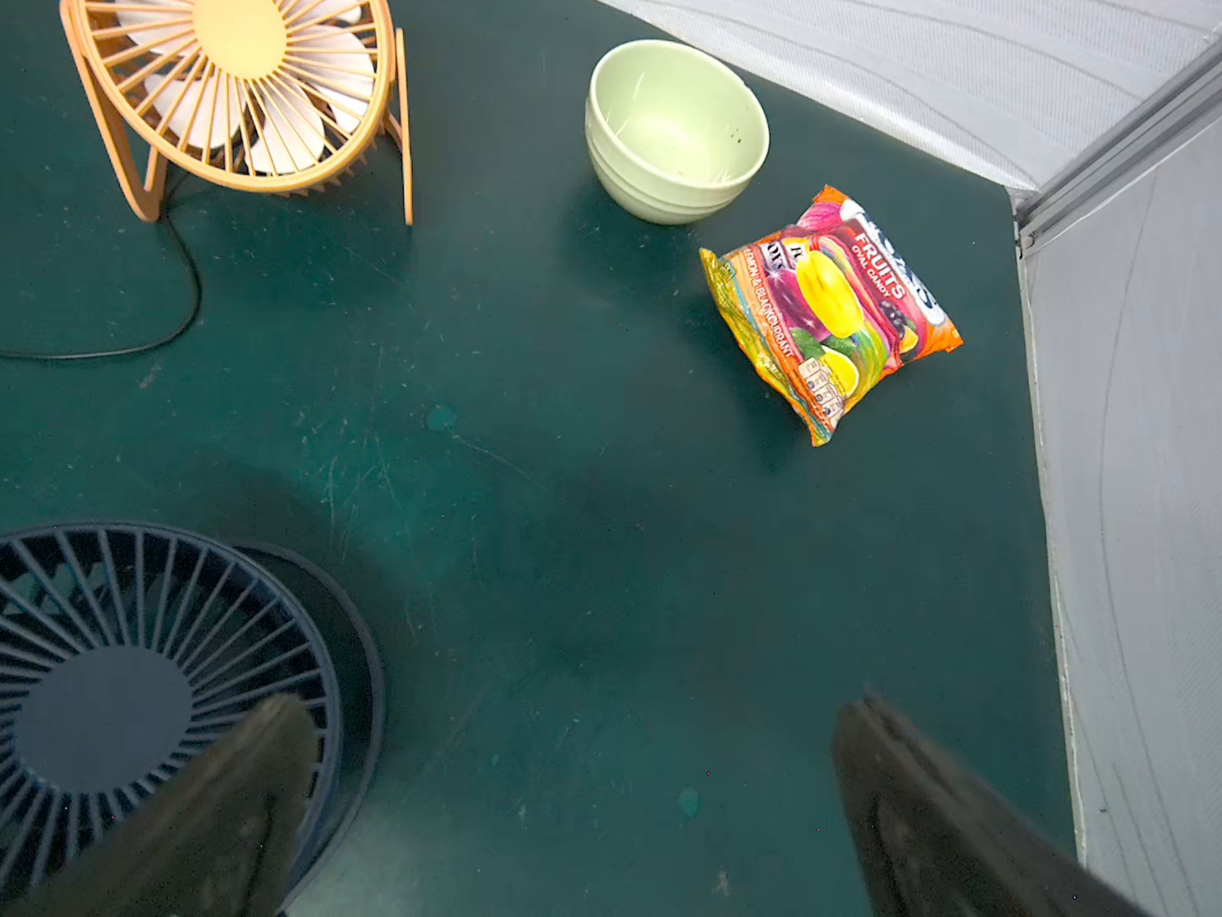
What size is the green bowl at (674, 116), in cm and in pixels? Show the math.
True span: about 11.9 cm
Edges: (677, 43), (677, 223)
Span in pixels = 223 - 43 = 180 px
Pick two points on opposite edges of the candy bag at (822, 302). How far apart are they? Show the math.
True span: about 12.0 cm
Edges: (748, 356), (894, 251)
Span in pixels = sqrt((894 - 748)^2 + (356 - 251)^2) = 180 px
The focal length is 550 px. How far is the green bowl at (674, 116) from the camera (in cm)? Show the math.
Depth = focal length * true span / span in pixels = 550 * 11.9 / 180 = 36.4 cm
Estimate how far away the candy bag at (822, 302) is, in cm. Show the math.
Depth = focal length * true span / span in pixels = 550 * 12.0 / 180 = 36.7 cm
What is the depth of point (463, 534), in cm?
28.4
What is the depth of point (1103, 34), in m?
0.418
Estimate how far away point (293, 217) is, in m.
0.334
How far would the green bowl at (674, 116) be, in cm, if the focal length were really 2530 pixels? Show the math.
Depth = focal length * true span / span in pixels = 2530 * 11.9 / 180 = 167.3 cm
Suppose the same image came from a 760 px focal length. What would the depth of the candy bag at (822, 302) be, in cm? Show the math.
Depth = focal length * true span / span in pixels = 760 * 12.0 / 180 = 50.7 cm
